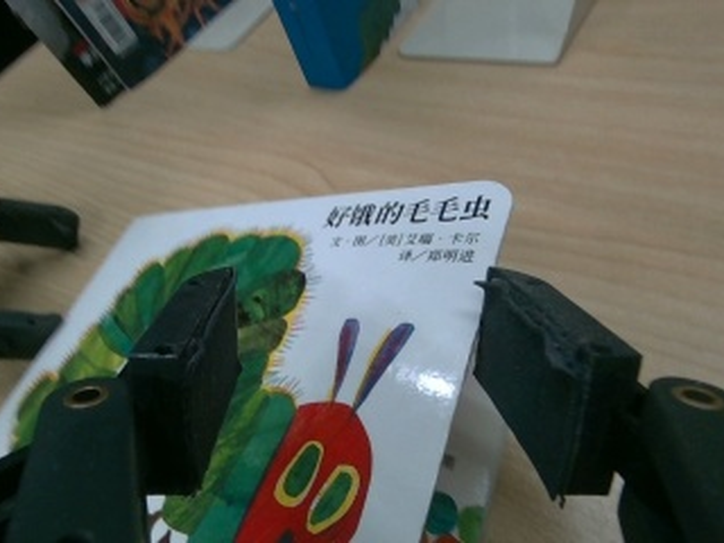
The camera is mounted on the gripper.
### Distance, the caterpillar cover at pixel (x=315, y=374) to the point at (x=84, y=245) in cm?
18.6

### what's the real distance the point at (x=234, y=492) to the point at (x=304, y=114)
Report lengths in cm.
19.4

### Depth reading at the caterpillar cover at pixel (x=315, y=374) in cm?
13.3

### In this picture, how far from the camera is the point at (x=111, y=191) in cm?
27.4

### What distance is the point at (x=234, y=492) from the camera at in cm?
13.0

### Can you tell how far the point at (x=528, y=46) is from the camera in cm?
23.4

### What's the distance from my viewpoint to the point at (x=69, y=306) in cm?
22.8

